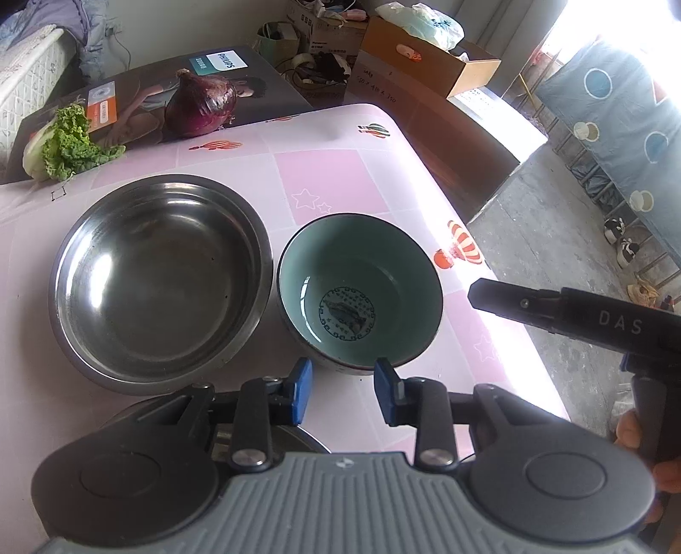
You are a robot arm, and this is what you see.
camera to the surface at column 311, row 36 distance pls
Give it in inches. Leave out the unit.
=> 40.5
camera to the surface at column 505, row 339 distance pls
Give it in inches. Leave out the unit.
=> 11.1
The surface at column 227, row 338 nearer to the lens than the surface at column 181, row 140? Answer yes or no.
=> Yes.
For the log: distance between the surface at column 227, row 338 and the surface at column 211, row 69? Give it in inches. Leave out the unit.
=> 22.0
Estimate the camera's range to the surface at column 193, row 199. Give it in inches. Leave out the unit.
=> 8.8
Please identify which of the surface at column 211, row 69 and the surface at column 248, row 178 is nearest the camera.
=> surface at column 248, row 178
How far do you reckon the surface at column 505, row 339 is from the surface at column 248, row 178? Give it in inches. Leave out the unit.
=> 11.7
